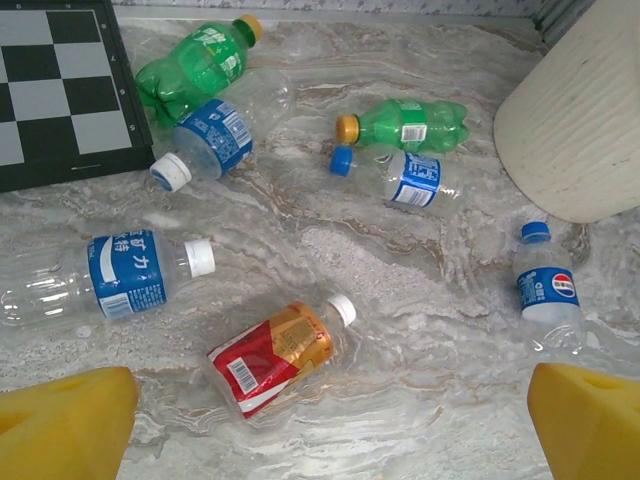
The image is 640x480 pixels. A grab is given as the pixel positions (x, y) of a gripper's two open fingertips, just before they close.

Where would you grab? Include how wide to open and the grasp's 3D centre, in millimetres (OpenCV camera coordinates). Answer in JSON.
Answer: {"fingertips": [[244, 316], [294, 400]], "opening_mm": 79, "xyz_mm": [-46, 97, 324]}

